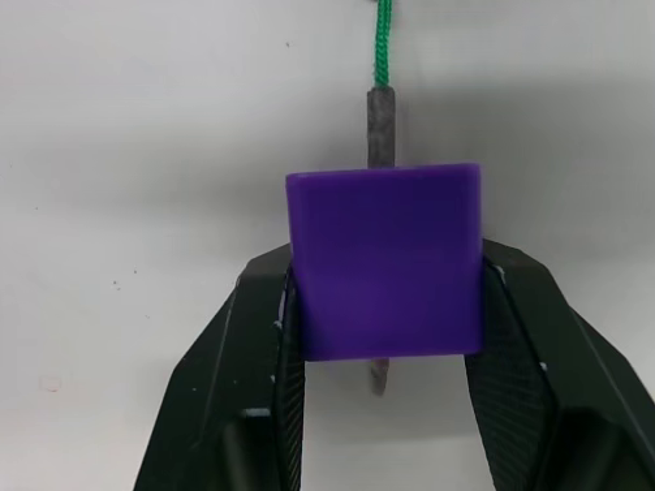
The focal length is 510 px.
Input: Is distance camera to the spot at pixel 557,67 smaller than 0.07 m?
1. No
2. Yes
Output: 1.
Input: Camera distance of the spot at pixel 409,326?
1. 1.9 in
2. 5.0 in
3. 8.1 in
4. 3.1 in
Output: 4.
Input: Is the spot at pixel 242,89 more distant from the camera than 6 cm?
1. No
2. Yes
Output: 2.
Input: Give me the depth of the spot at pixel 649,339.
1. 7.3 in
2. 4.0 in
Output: 2.
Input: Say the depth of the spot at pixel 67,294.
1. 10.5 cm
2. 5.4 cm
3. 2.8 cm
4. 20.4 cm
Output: 1.
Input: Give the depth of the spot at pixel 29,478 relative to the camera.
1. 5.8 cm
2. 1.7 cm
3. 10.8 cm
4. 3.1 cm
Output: 3.
